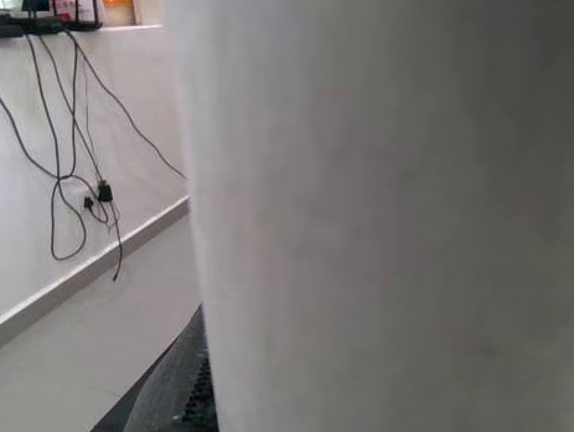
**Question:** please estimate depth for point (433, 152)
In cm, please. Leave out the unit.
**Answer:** 4.3

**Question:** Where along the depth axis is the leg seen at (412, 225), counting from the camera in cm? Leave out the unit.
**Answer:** 4.6

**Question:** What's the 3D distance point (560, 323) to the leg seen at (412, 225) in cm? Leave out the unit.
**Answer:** 1.9

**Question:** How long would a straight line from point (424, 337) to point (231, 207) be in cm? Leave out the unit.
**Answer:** 2.4

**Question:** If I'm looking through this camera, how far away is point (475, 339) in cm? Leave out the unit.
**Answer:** 4.9

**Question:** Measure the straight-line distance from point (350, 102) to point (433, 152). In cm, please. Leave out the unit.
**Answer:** 0.8

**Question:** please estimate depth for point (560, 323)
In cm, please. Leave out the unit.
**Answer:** 4.9

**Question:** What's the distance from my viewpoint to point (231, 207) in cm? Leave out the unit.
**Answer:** 5.3

